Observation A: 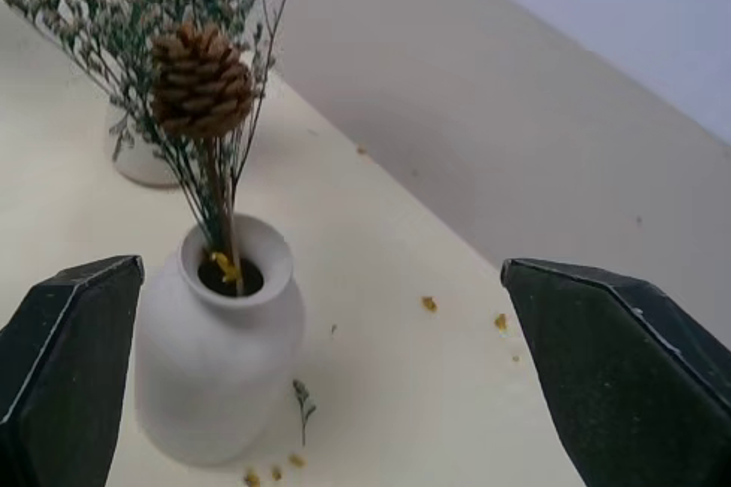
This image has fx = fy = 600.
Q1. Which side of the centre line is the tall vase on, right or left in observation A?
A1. Left

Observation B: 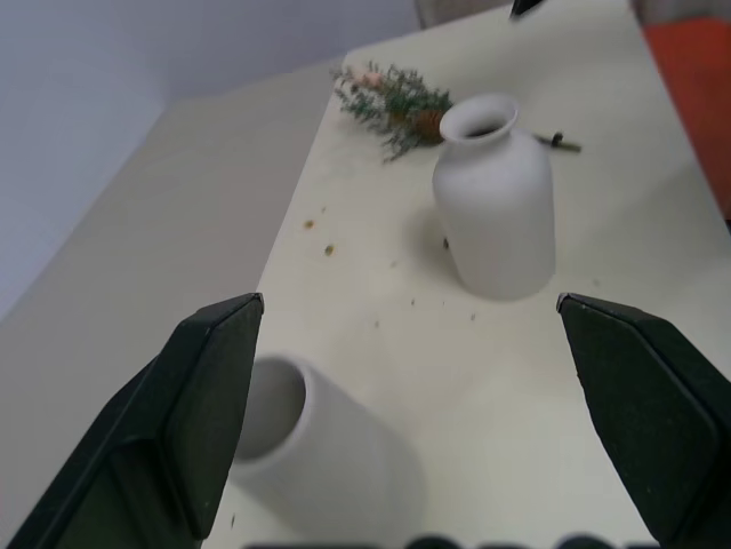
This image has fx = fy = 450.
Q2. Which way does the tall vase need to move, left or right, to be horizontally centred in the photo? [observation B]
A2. Left

